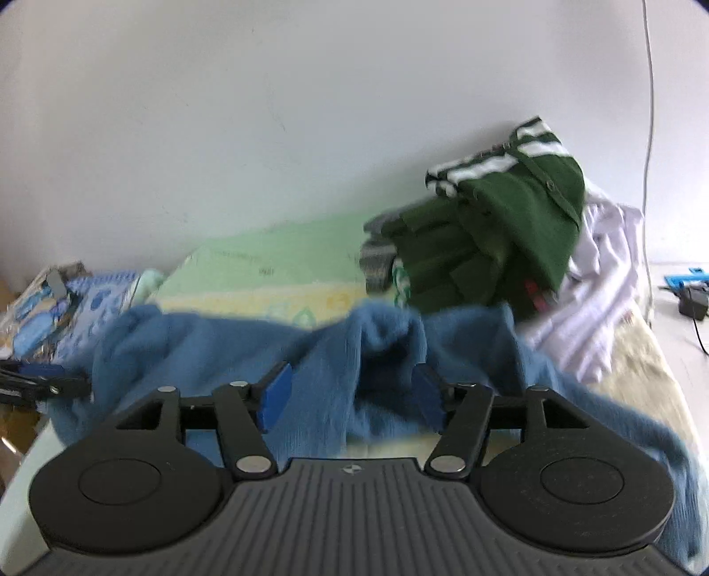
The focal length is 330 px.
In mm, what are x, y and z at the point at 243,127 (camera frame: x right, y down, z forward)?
(-203, -304, 544)

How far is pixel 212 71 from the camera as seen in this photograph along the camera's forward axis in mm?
479

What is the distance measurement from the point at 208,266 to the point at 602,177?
2.526 feet

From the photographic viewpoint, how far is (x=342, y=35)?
16.65 inches

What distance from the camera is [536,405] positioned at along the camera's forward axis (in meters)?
0.074

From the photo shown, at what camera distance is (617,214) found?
12.12 inches

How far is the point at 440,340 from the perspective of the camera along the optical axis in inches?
10.70

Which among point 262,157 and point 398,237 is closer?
point 398,237

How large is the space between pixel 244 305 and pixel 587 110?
654mm

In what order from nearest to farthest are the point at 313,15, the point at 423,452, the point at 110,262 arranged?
the point at 423,452 → the point at 313,15 → the point at 110,262

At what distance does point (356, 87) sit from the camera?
0.477m

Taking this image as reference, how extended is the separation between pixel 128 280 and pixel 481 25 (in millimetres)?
887

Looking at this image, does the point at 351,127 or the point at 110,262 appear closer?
the point at 351,127

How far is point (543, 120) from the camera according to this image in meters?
0.439

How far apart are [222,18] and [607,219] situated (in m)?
0.689

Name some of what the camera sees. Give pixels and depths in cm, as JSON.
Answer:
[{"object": "white garment", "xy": [598, 284], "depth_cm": 27.2}]

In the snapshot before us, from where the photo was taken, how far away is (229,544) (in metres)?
0.035

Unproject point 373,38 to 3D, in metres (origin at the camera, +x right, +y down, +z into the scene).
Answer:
(0.034, -0.405, 0.420)
